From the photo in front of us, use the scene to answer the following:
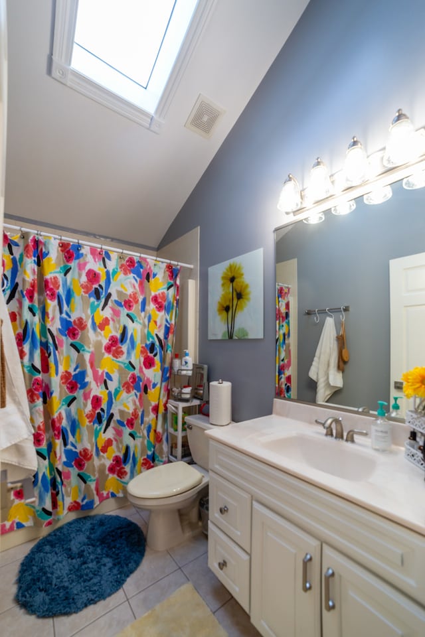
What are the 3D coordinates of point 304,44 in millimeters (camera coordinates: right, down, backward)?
(513, -1533, -1487)

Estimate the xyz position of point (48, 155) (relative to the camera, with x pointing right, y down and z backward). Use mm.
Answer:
(-1135, -1126, -1840)

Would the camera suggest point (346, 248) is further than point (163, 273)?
No

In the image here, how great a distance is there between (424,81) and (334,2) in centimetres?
78

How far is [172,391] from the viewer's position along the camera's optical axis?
6.99 ft

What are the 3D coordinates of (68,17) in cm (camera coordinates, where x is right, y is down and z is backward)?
(-73, -152, -135)

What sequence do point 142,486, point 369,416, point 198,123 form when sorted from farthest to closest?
point 198,123 > point 142,486 > point 369,416

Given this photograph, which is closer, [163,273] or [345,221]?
[345,221]

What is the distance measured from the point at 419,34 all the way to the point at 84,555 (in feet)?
9.57

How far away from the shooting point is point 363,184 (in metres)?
1.20

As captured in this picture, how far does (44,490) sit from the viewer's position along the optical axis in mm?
1663

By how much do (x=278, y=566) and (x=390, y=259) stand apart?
4.01ft

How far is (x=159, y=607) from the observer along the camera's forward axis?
121 cm

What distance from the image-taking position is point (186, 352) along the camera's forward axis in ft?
6.98

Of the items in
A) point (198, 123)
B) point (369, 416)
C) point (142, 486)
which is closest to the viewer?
point (369, 416)

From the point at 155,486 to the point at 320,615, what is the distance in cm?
96

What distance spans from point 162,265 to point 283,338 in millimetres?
1189

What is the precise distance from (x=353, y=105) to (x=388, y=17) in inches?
12.7

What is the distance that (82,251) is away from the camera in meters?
1.84

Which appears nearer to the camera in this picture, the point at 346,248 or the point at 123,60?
the point at 346,248

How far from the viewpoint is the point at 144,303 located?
2.11 meters

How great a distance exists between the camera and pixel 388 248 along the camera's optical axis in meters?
1.12

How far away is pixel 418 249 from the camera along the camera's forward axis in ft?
3.39
